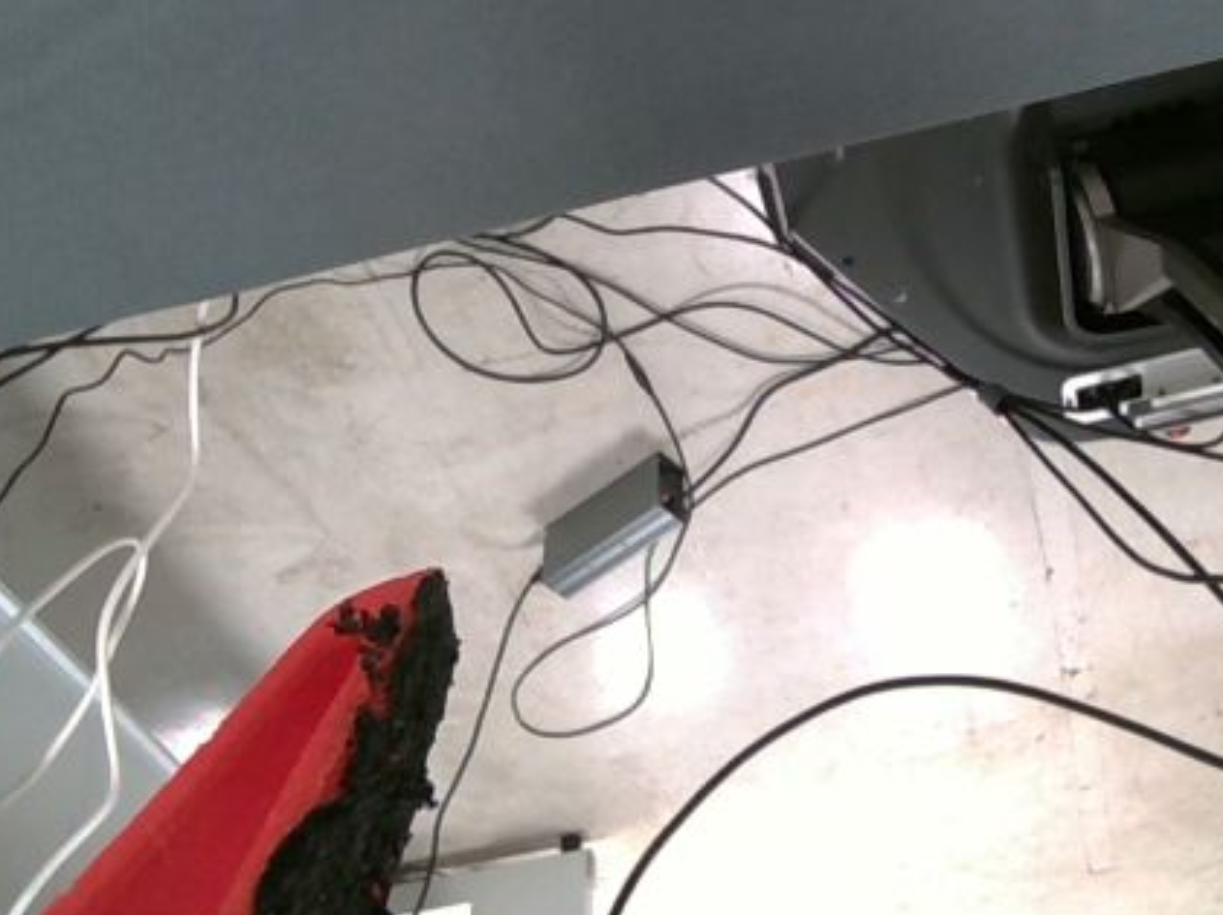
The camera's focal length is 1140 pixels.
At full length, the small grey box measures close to 0.24 meters.
